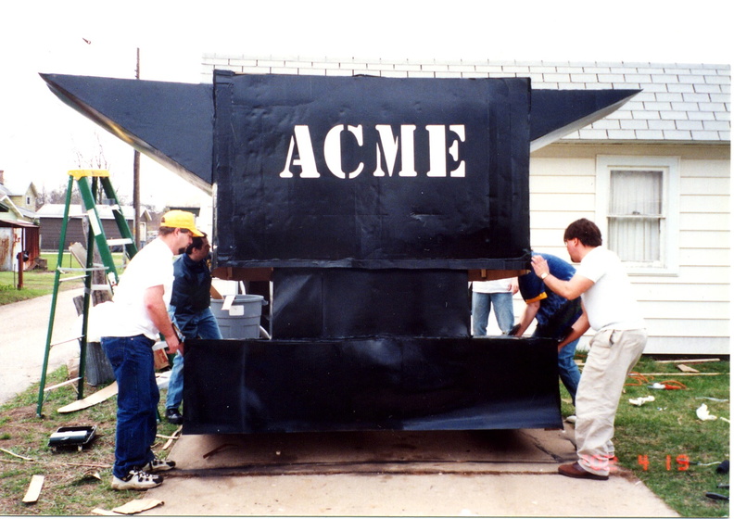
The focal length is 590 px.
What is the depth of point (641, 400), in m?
6.020
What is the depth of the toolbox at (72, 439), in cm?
461.3
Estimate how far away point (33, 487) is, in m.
3.844
